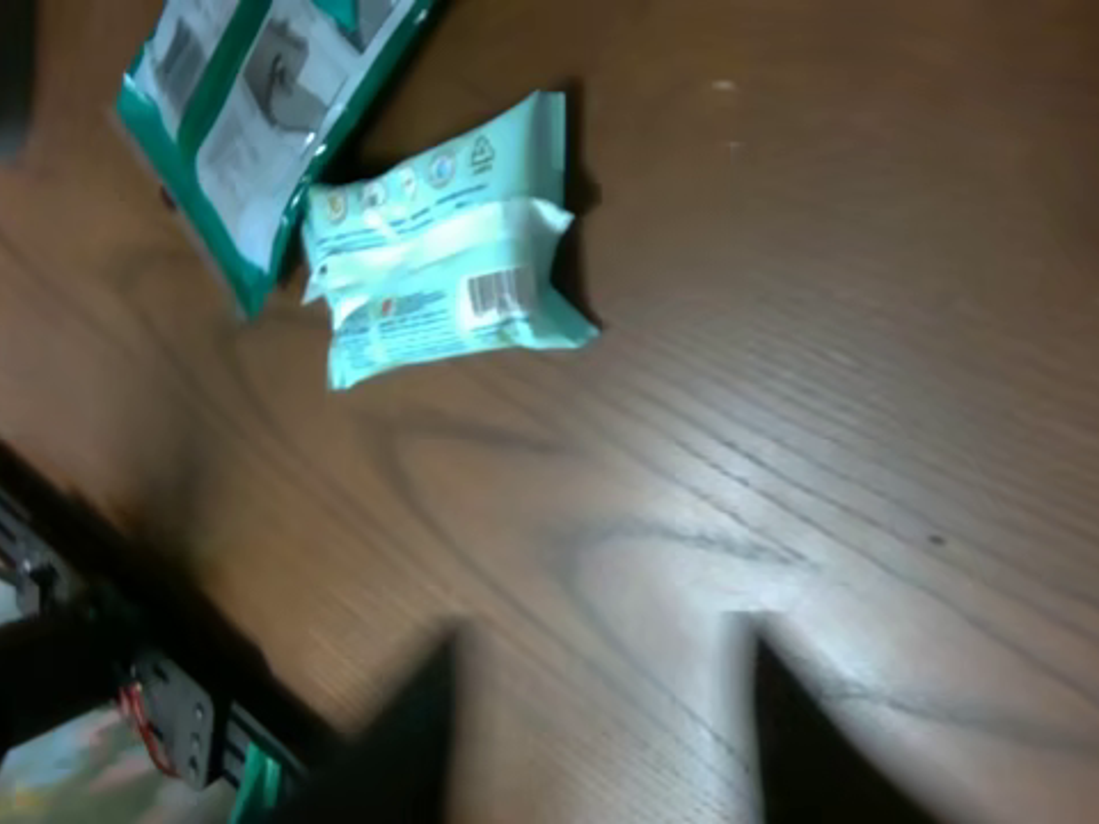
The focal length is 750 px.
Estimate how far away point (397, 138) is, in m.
0.29
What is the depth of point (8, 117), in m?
0.41
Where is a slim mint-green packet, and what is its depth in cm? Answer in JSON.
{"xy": [259, 76], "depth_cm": 29.0}
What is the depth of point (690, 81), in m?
0.23
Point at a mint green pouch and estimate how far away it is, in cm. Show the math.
Position in the image: (431, 239)
Opposite edges: (426, 152), (462, 352)
Size in pixels = √((462 - 426)² + (352 - 152)²) = 203 px
Real size ≈ 7.0 cm
Distance from the camera = focal length × real size / size in pixels = 750 × 7.0 / 203 = 25.9 cm
